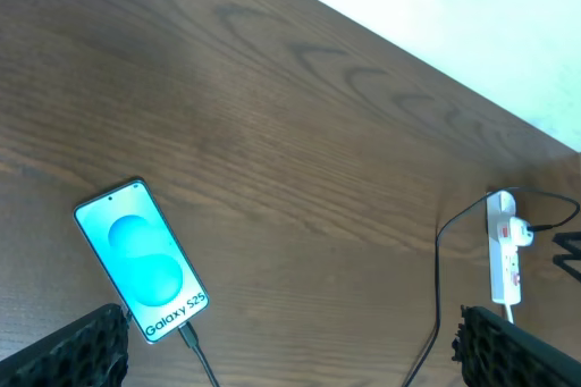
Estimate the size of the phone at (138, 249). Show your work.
Physical size ≈ 14.5 cm
Endpoints: (105, 192), (180, 323)
Apparent size = √((180 − 105)² + (323 − 192)²) = 151 px
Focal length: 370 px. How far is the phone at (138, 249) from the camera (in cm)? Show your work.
Distance = focal length × physical size / apparent size = 370 × 14.5 / 151 = 35.5 cm
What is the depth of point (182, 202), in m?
0.390
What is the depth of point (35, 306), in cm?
30.9
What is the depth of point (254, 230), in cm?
43.1
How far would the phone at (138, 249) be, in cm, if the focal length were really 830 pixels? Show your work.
Distance = focal length × physical size / apparent size = 830 × 14.5 / 151 = 79.7 cm
